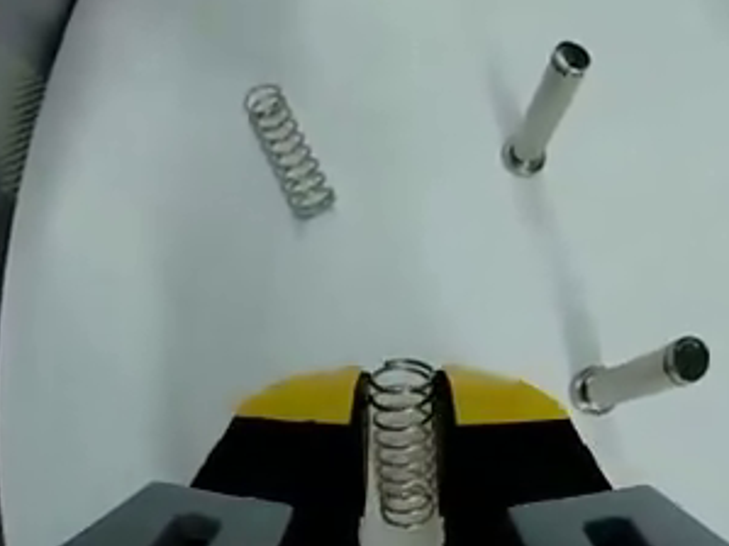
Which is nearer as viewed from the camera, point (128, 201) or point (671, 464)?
point (671, 464)

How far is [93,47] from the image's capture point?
0.20 meters

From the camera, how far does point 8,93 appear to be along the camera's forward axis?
185 mm

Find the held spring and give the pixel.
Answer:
(403, 435)

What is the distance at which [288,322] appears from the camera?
0.534 ft

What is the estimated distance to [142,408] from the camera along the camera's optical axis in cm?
15.1

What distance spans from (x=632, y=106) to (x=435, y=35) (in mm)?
93

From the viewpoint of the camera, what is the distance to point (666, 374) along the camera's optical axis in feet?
0.34

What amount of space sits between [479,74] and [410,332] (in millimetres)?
111

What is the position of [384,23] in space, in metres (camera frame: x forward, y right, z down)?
(0.206, 0.008, -0.108)

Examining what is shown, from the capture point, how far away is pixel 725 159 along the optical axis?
18.5 cm

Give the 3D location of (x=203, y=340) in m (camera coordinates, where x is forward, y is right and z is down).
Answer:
(0.160, -0.051, 0.023)

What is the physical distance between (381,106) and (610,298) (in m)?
0.11

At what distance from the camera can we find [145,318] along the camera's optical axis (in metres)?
0.16

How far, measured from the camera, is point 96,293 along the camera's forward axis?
0.535 ft

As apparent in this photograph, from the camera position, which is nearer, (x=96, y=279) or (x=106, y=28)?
(x=96, y=279)

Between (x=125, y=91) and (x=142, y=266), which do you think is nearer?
(x=142, y=266)

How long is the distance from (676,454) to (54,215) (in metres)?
0.24
